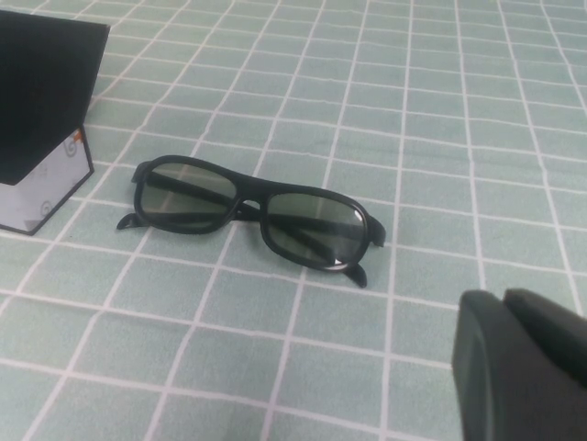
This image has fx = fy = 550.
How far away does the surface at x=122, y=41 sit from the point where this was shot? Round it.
22 inches
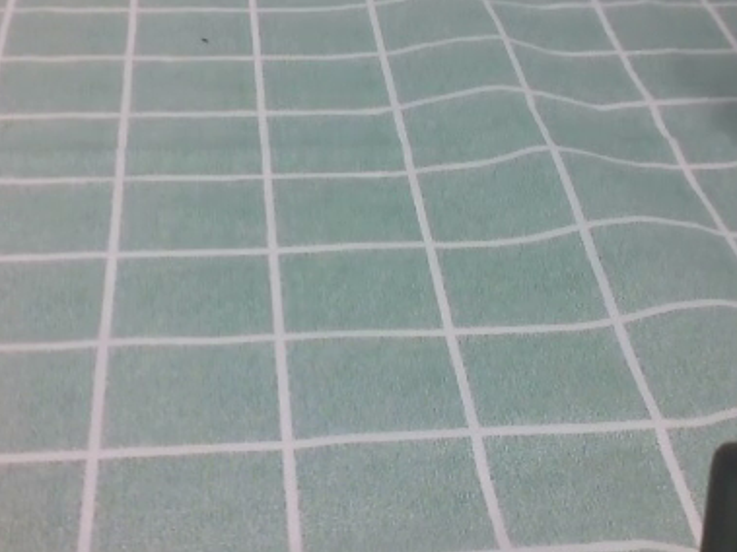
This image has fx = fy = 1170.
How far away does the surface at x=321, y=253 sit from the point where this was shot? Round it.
14 inches
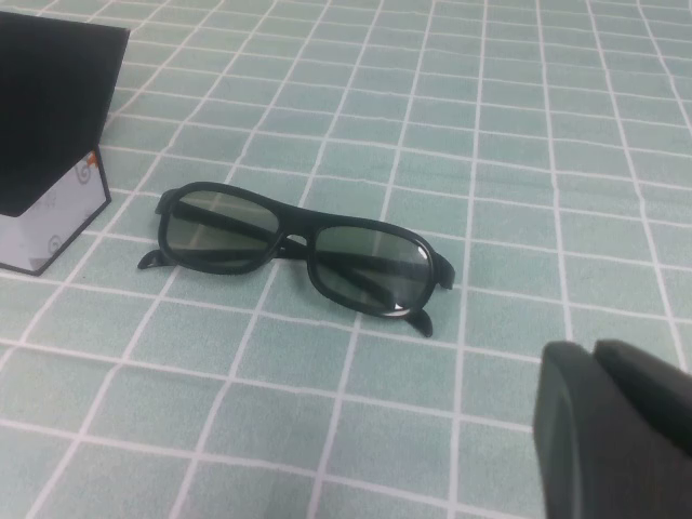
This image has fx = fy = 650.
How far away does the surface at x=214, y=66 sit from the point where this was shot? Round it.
21 inches
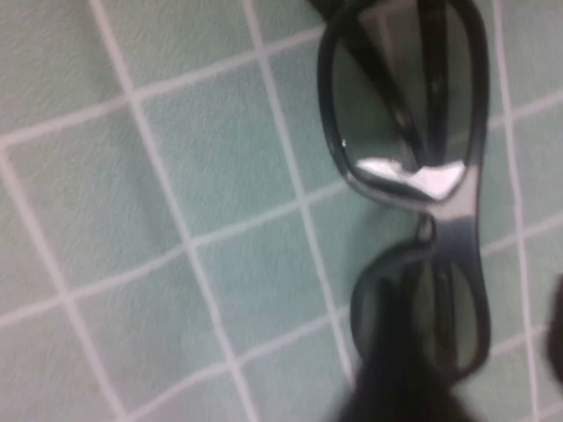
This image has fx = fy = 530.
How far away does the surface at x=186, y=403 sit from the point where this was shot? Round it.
8 inches
